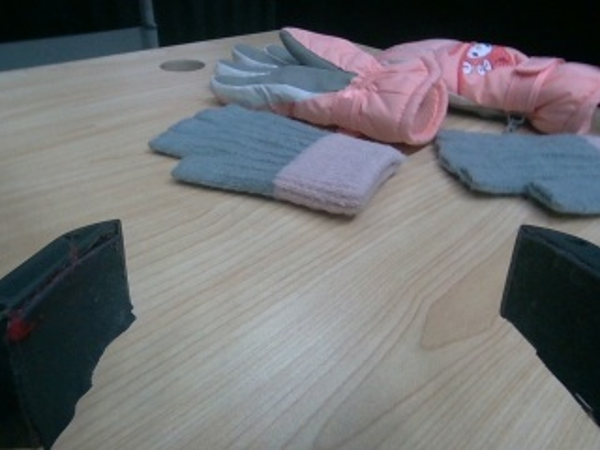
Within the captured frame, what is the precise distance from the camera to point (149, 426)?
4.88 inches

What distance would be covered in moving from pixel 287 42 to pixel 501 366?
0.304m

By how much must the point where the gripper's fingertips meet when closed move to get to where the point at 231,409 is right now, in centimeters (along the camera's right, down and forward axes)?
(-2.6, 5.4, 1.8)

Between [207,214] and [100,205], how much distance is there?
6.1cm

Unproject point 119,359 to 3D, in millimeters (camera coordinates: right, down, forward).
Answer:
(-65, 48, 142)

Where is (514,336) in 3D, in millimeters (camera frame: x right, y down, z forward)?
(85, 45, 167)

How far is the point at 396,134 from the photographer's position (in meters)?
0.279

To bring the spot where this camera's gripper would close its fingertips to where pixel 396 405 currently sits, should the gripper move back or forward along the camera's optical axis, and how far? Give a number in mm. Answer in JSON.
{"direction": "forward", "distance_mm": 25}

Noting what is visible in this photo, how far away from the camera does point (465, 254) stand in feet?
0.681

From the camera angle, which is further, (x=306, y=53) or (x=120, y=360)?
(x=306, y=53)

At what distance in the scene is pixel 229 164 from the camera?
0.808ft

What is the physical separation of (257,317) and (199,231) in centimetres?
6.5

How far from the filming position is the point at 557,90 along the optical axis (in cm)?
30.2

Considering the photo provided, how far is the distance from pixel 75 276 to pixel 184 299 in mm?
99

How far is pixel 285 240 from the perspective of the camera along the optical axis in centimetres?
20.5

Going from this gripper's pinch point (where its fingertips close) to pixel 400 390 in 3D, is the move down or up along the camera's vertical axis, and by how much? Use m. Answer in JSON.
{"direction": "down", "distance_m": 0.051}

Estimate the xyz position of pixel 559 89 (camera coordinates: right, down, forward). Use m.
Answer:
(0.186, -0.098, 0.302)

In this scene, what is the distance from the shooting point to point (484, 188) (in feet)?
0.820

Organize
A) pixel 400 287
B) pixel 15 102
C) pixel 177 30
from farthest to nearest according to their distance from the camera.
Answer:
1. pixel 177 30
2. pixel 15 102
3. pixel 400 287

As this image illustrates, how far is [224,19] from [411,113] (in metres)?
1.844

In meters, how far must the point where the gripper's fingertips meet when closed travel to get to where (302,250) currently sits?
0.087

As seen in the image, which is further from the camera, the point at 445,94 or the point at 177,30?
the point at 177,30

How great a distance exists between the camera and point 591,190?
24.9 cm

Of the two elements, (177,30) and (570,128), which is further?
(177,30)

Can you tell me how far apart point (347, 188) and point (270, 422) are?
5.01 inches

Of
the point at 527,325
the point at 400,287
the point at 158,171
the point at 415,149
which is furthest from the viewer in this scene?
the point at 415,149

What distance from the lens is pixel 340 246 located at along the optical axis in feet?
0.672
